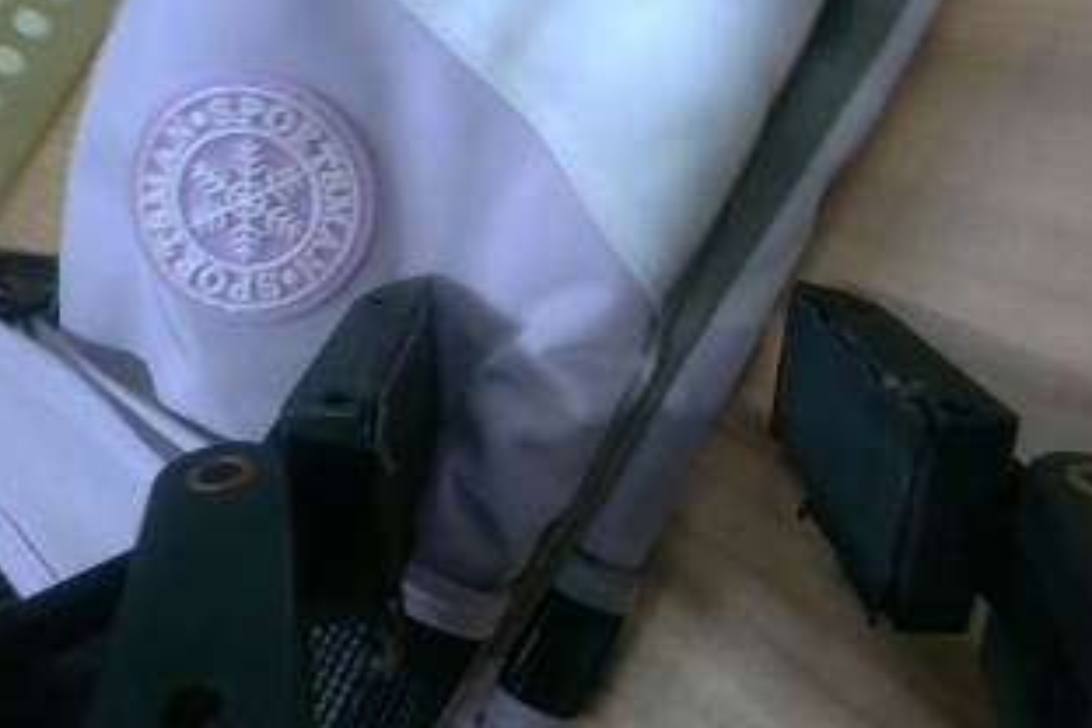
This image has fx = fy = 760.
Which horizontal direction must the round badge itself travel to be centred in the picture?

right

Is the round badge less than 1 centimetre in width?

No.

